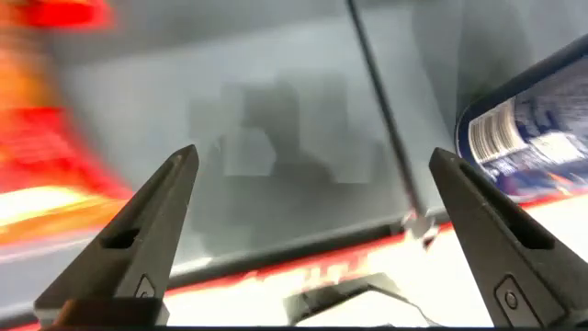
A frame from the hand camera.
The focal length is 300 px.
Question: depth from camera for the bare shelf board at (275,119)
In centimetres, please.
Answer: 17.9

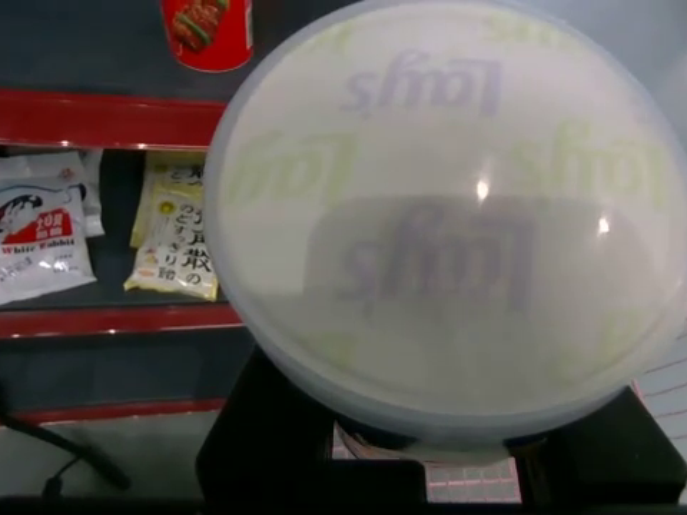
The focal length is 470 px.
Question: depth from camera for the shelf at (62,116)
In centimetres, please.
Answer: 36.8

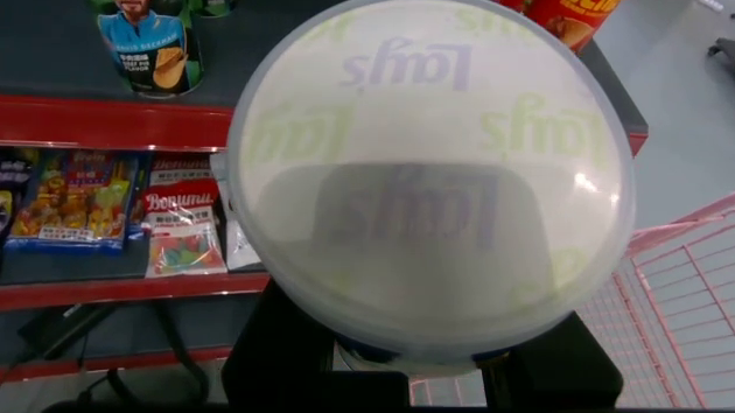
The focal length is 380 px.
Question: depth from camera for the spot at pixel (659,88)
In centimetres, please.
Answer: 210.6

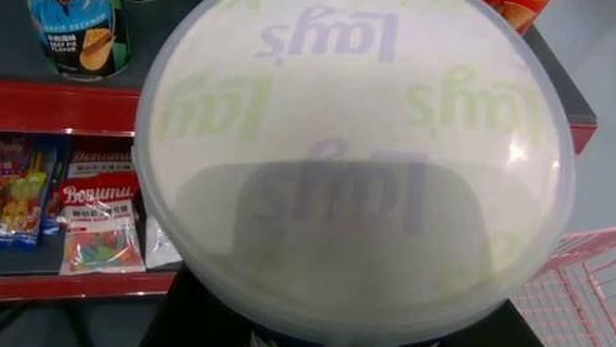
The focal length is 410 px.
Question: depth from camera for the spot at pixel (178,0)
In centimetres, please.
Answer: 41.3

